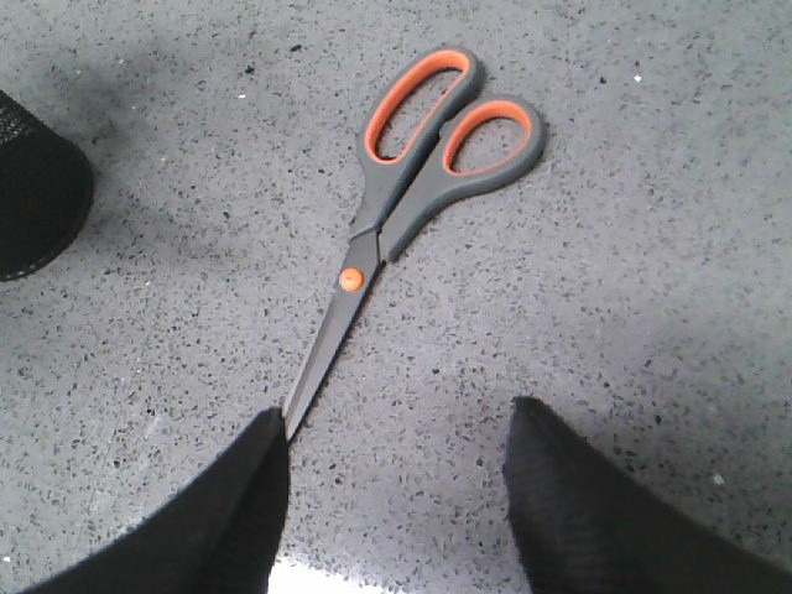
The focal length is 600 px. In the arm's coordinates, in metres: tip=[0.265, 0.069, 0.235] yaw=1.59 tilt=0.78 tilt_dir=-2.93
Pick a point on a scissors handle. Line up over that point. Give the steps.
Scissors handle: at (389, 176)
Spot straight below the gripper: (469, 494)
Offset right in the picture ≈ -0.023 m
Offset up in the picture ≈ 0.134 m
Picture right, in the arm's axes = (cos(yaw), sin(yaw)) = (cos(1.59), sin(1.59)) = (-0.019, 1.000)
Picture up, in the arm's axes = (-sin(yaw), cos(yaw)) = (-1.000, -0.019)
Move = offset right × picture right + offset up × picture up = -0.023 × (-0.019, 1.000) + 0.134 × (-1.000, -0.019) = (-0.134, -0.026) m
Target = tip + move = (0.265, 0.069) + (-0.134, -0.026) = (0.131, 0.043) m
Length of the move = √((-0.134)² + (-0.026)²) = 0.136 m
Lined up to begin with (within 0.02 m)? 0.136 ≥ 0.02, so no
